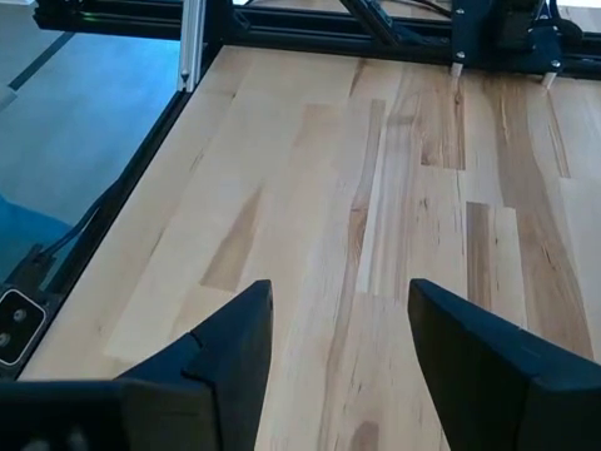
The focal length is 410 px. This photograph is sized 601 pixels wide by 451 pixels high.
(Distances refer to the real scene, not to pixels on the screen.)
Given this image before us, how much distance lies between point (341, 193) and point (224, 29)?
11.92 inches

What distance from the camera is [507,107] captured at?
0.451 metres

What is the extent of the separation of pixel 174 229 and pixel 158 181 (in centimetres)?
6.6

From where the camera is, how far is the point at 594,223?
0.352 metres

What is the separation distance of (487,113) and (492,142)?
0.047m

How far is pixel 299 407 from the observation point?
273 millimetres

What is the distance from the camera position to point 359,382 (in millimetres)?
280

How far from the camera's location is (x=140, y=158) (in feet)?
1.382

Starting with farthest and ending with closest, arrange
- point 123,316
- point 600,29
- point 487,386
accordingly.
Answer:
point 600,29, point 123,316, point 487,386

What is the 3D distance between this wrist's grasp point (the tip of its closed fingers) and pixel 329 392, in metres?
0.194

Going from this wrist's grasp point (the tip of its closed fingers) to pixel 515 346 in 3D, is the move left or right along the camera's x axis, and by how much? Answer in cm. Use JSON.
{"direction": "right", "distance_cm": 2.3}

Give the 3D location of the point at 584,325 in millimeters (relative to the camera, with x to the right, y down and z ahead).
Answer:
(213, 75, 298)

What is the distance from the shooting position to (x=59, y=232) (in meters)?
0.618

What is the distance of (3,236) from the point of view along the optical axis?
0.569 meters

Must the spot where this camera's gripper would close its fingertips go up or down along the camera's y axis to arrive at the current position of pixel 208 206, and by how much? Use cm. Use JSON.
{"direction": "up", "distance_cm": 3.7}

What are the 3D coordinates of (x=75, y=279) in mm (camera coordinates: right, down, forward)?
(-186, 45, 337)

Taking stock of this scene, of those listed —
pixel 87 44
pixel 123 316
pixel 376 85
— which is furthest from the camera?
pixel 87 44

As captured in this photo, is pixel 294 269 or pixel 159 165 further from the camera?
pixel 159 165

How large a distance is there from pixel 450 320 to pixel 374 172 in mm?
329

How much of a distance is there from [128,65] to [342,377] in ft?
6.545

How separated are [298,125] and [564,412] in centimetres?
41.6

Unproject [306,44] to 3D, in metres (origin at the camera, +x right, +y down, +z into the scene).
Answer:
(0.007, -0.235, 0.525)

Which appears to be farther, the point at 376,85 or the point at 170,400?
the point at 376,85

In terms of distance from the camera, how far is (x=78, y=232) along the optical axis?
0.352m

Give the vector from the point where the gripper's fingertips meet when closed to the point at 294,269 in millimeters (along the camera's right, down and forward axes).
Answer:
(-17, 18, 228)

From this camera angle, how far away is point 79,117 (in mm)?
1669

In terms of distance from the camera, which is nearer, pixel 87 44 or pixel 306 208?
pixel 306 208
